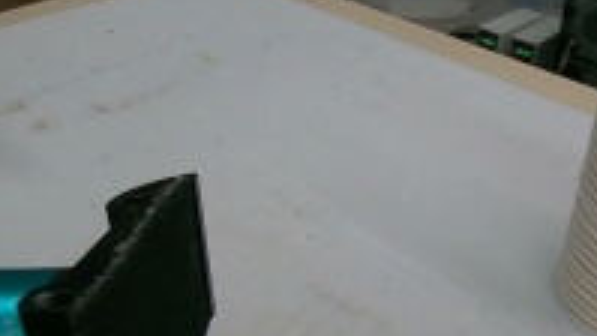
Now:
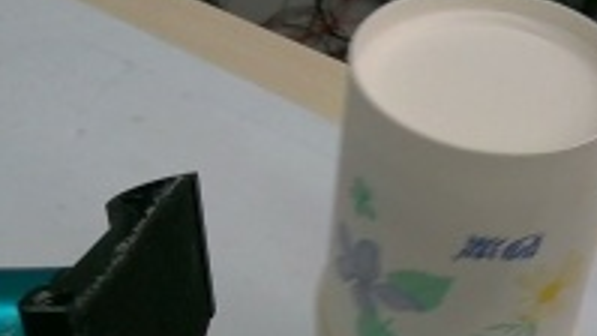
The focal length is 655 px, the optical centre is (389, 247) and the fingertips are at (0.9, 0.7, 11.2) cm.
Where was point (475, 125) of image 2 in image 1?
out of view
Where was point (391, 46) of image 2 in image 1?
out of view
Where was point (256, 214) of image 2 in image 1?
[480, 143]
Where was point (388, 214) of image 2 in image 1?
out of view
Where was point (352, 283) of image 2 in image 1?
out of view
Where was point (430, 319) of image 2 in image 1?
out of view
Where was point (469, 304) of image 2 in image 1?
out of view
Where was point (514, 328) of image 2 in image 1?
out of view
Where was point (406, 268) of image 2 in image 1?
out of view
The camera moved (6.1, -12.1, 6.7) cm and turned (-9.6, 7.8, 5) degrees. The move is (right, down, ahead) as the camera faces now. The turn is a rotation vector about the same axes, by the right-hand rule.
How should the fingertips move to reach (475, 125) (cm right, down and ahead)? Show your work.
Same point in image 1: out of view, so can't triangulate
Depth by eye ~ 10.7 cm
Right of the camera = (x - centre x) * depth / focal length = (475 - 389) * 10.7 / 655 = 1.4 cm
Down from the camera = (y - centre y) * depth / focal length = (125 - 247) * 10.7 / 655 = -2.0 cm
Offset = (right, down, depth) - fingertips = (1.4, -2.0, 10.7) - (0.9, 0.7, 11.2) = (0.5, -2.7, -0.5) cm
Would closing now pinch that exact spot? no
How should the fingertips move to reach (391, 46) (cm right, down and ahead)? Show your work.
Same point in image 1: out of view, so can't triangulate
Depth by eye ~ 11.9 cm
Right of the camera = (x - centre x) * depth / focal length = (391 - 389) * 11.9 / 655 = 0.0 cm
Down from the camera = (y - centre y) * depth / focal length = (46 - 247) * 11.9 / 655 = -3.7 cm
Offset = (right, down, depth) - fingertips = (0.0, -3.7, 11.9) - (0.9, 0.7, 11.2) = (-0.9, -4.4, 0.7) cm
Would closing now pinch that exact spot? no
